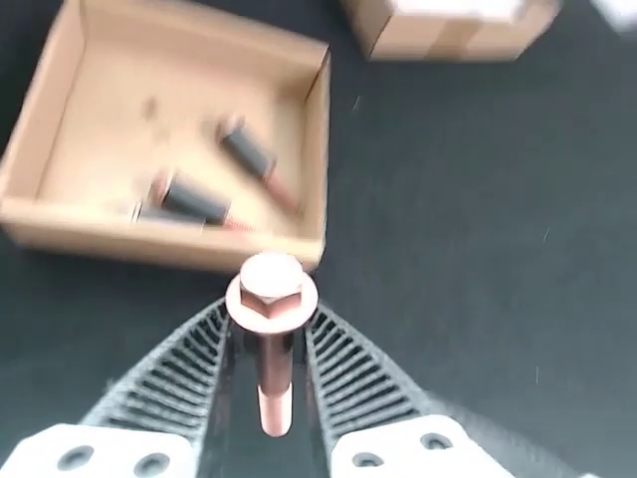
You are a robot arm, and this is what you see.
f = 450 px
(1) Looking at this photo, what's the depth of the copper bolt @ (269,300), in m? Use a full sentence.
Solution: The distance between the lens and the copper bolt @ (269,300) is 0.103 m.
(2) Give me the direct distance from point (318,176) to the copper bolt @ (269,300). [m] Use a full sentence.
Solution: Measured point to point, point (318,176) and the copper bolt @ (269,300) are 0.182 m apart.
(3) Compute the depth of point (581,318) in camera coordinates. [m] Use a full sentence.
Solution: From the viewpoint of this photo, point (581,318) is 0.351 m away.
(4) Range to point (51,222), in m? Use a full sentence.
Solution: Point (51,222) has a depth from the camera of 0.212 m.
(5) i need the depth for point (388,320)
[m] Use a full sentence.
Solution: From the viewpoint of this photo, point (388,320) is 0.289 m away.
(6) Identify the one closer to the camera: point (335,130) or point (315,218). Use a full sentence.
Solution: Checking point (335,130) against point (315,218), the one with less depth is point (315,218).
(7) Which object, point (608,240) or point (318,176), has more distance to the camera? Use a full sentence.
Solution: Comparing point (608,240) with point (318,176), the object at greater depth is point (608,240).
(8) Point (315,218) and point (51,222): distance, in m? Use a full sentence.
Solution: The estimated distance from point (51,222) to point (315,218) is 0.137 m.
